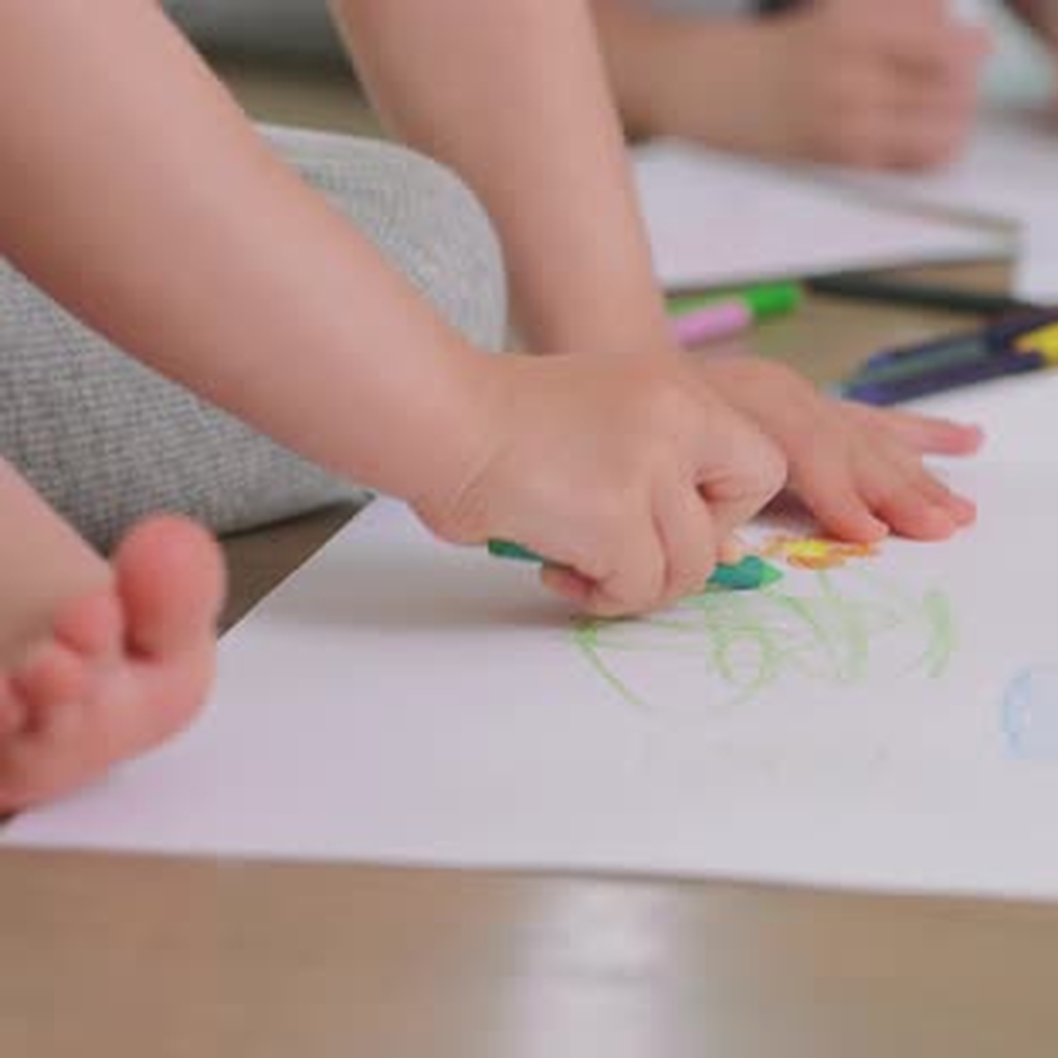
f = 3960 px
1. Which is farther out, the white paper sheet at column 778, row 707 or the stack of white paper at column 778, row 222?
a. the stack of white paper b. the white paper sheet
a
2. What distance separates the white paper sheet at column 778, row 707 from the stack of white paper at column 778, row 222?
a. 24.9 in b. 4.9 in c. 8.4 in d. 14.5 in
a
